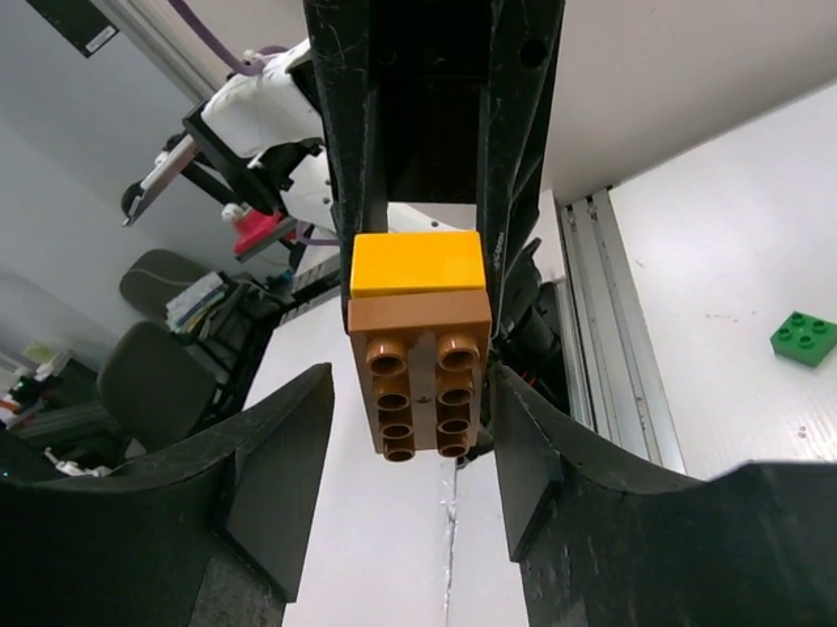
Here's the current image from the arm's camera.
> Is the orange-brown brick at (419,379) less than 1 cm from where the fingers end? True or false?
False.
